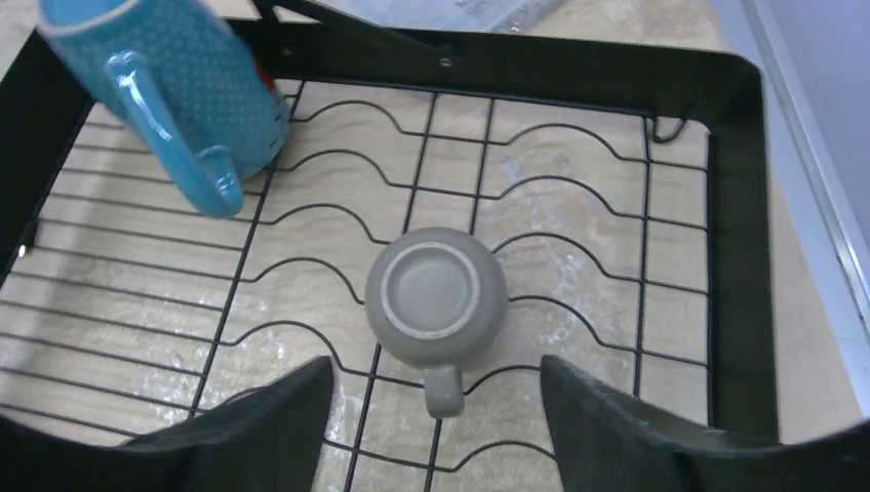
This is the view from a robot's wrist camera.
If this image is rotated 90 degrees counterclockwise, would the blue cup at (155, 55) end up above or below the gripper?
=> Below
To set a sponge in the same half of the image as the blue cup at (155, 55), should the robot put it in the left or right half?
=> Left
